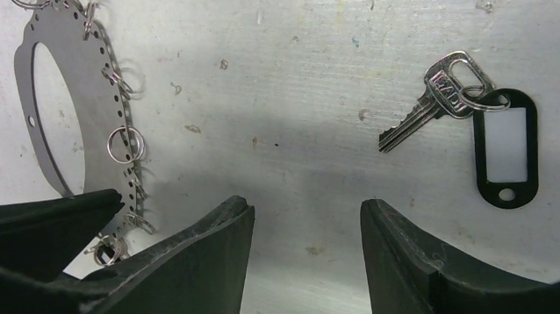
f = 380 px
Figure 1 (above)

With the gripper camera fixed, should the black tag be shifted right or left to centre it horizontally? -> Left
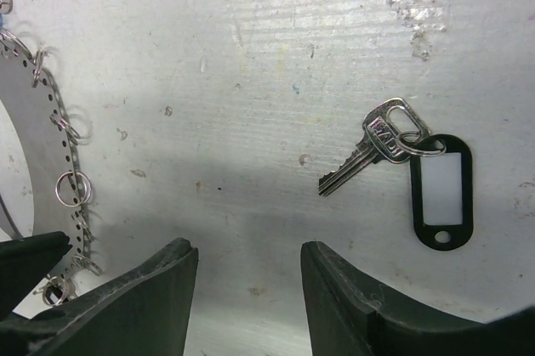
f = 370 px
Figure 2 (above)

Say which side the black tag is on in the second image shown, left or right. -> Right
